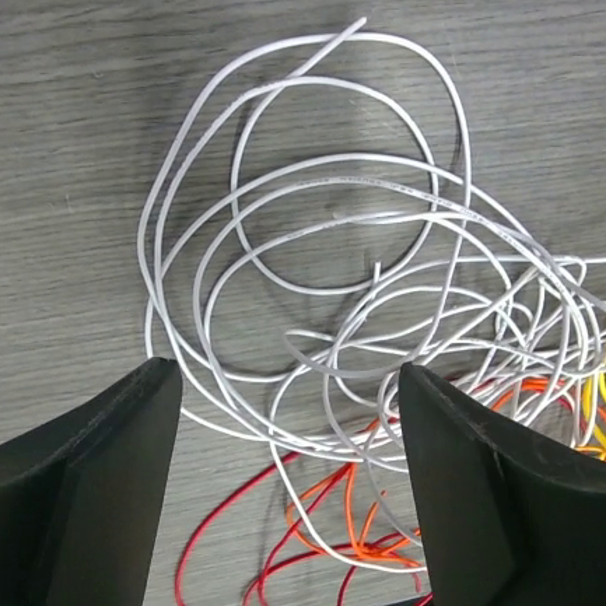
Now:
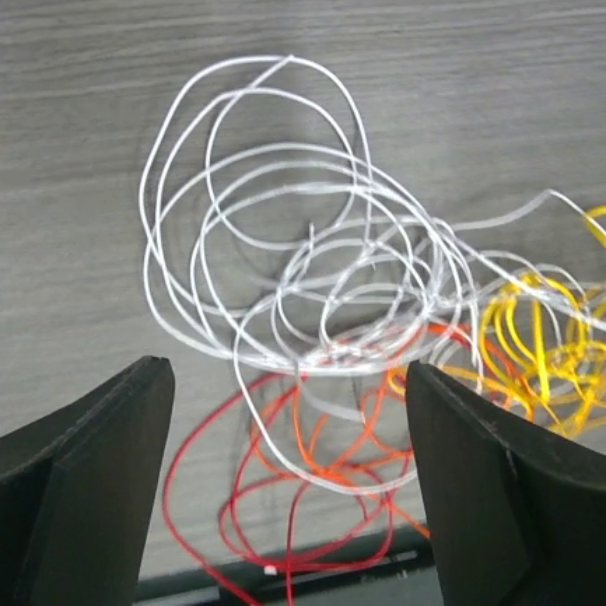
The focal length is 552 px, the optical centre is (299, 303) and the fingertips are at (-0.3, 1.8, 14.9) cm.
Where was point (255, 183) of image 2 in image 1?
[299, 210]
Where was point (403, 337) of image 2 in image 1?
[488, 400]
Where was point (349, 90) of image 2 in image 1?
[448, 71]
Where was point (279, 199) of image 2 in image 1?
[330, 231]
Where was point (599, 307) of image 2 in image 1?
out of view
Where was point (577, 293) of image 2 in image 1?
out of view
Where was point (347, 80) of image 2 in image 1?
[446, 56]
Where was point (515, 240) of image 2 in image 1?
out of view
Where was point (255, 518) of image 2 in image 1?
[286, 594]
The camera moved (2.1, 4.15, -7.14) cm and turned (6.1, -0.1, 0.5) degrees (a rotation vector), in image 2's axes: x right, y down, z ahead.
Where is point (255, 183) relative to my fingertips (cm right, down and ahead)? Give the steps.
Same point in image 1: (299, 210)
Lens distortion: small
Without the rotation = (299, 210) rotated by (-6.1, 0.1, -0.5) degrees = (299, 270)
Parallax in y = 270 - 183 = 87 px
Pixels from centre = 270 - 303 = -33 px
Depth = (focal length × move down - pixels from centre × move ahead) / parallax = (552 × 4.15 - (-33) × (-7.14)) / 87 = (2290.8 - 235.62) / 87 = 2055.18 / 87 = 23.6 cm
Right of the camera = (x - centre x) × depth / focal length = (255 - 299) × 23.6 / 552 = -1.9 cm
Down from the camera = (y - centre y) × depth / focal length = (183 - 303) × 23.6 / 552 = -5.1 cm
Offset = (right, down, depth) - fingertips = (-1.9, -5.1, 23.6) - (-0.3, 1.8, 14.9) = (-1.6, -6.9, 8.7) cm
Between the fingers? no
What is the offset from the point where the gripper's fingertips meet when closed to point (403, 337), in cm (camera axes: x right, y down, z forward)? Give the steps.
Same point in image 1: (488, 400)
Lens distortion: small
Without the rotation = (488, 400) rotated by (-6.1, 0.1, -0.5) degrees = (495, 460)
Parallax in y = 460 - 337 = 123 px
Pixels from centre = 460 - 303 = 157 px
Depth = (focal length × move down - pixels from centre × move ahead) / parallax = (552 × 4.15 - 157 × (-7.14)) / 123 = (2290.8 - (-1120.98)) / 123 = 3411.78 / 123 = 27.7 cm
Right of the camera = (x - centre x) × depth / focal length = (403 - 299) × 27.7 / 552 = 5.2 cm
Down from the camera = (y - centre y) × depth / focal length = (337 - 303) × 27.7 / 552 = 1.7 cm
Offset = (right, down, depth) - fingertips = (5.2, 1.7, 27.7) - (-0.3, 1.8, 14.9) = (5.5, -0.1, 12.8) cm
Between the fingers? no
